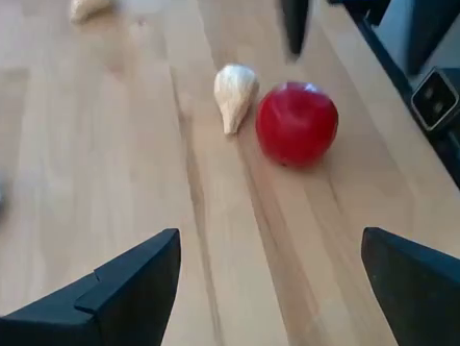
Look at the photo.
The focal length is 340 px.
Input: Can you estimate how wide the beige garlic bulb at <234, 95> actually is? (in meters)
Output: 0.035
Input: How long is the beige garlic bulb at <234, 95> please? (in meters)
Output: 0.062
